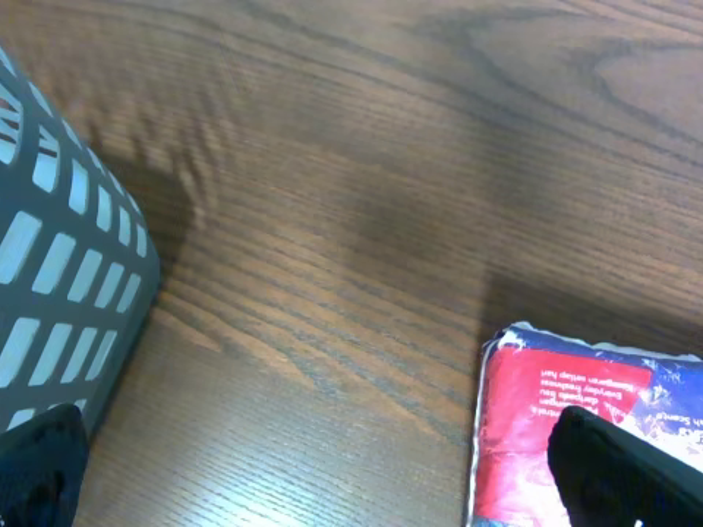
* **camera distance difference the spot at <160, 135> vs the spot at <361, 400>:** 49 mm.
* **straight-line distance the spot at <312, 489> to the spot at <602, 330>:** 186 mm.
* **spatial distance the spot at <611, 292> to the spot at <598, 68>:** 148 mm.
* **camera-to-spot at <602, 330> distance:** 278 mm.
* **the spot at <186, 154> camera distance:** 317 mm.
* **sensor-to-spot at <598, 68> distance:** 319 mm.
